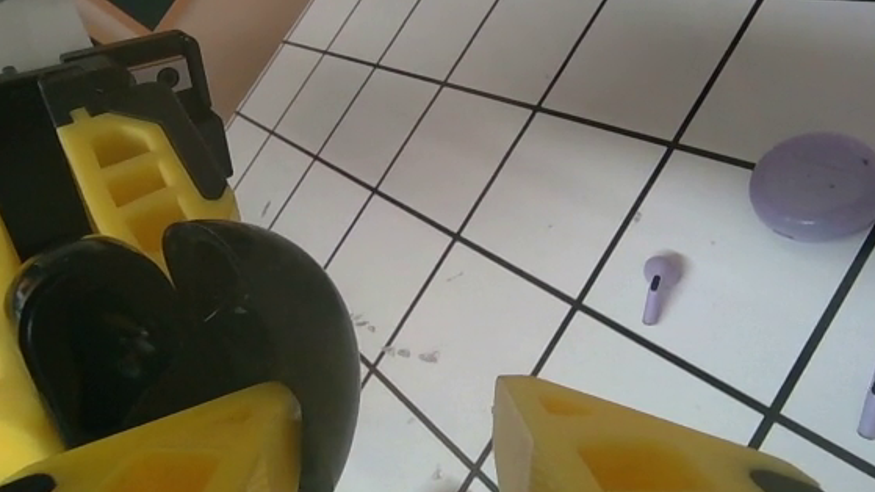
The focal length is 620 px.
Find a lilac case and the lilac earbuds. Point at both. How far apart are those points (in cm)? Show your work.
Lilac case: at (819, 185), depth ~ 25.4 cm
Lilac earbuds: at (658, 282), depth ~ 28.7 cm
Gap in the image plane ~ 7.0 cm
Depth gap = 28.7 - 25.4 = 3.3 cm
Distance = sqrt(gap in the image plane**2 + depth gap**2) = sqrt(7.0**2 + 3.3**2) = 7.7 cm
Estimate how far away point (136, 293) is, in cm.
8.9
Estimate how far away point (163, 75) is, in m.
0.17
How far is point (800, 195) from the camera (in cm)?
25.8
